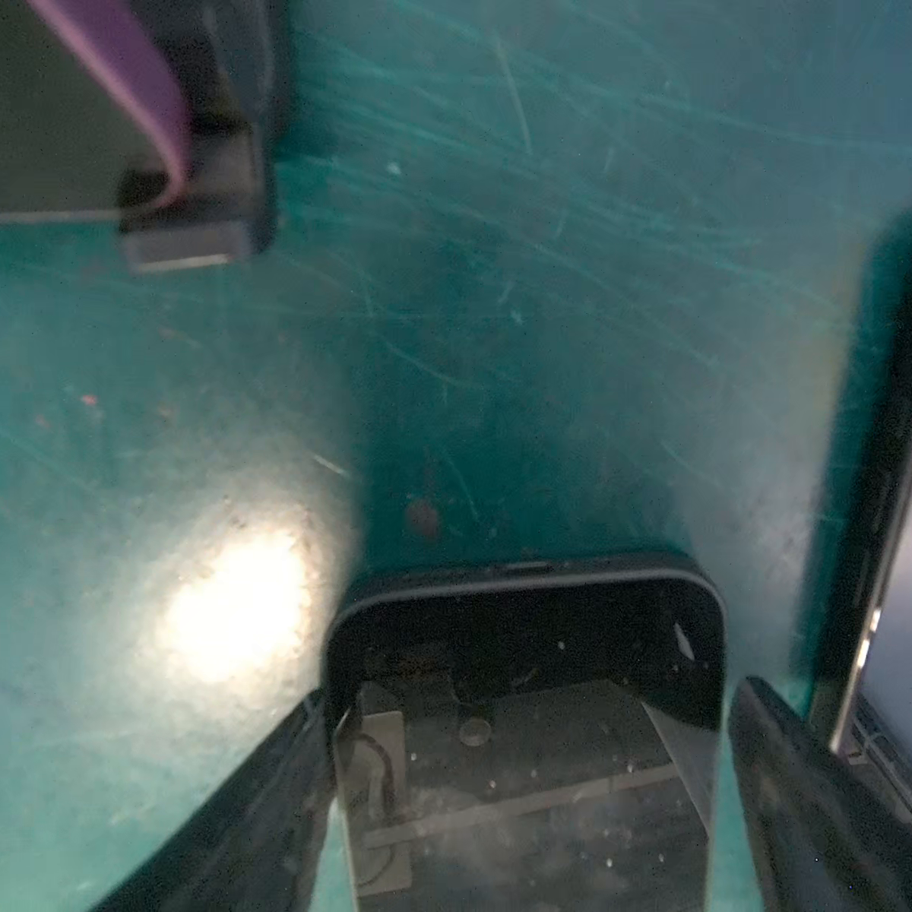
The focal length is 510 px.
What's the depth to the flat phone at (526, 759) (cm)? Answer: 8.6cm
